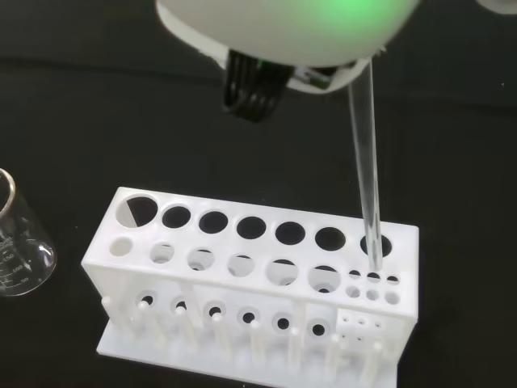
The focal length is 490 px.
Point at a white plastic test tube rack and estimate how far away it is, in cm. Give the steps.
Position in the image: (221, 264)
Edges: (87, 272), (416, 316)
Size in pixels = √((416 - 87)² + (316 - 272)²) = 332 px
Physical size ≈ 22.6 cm
Depth = focal length × physical size / size in pixels = 490 × 22.6 / 332 = 33.4 cm
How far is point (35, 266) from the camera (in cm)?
42.5
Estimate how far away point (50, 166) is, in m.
0.53
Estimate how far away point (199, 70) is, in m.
0.62
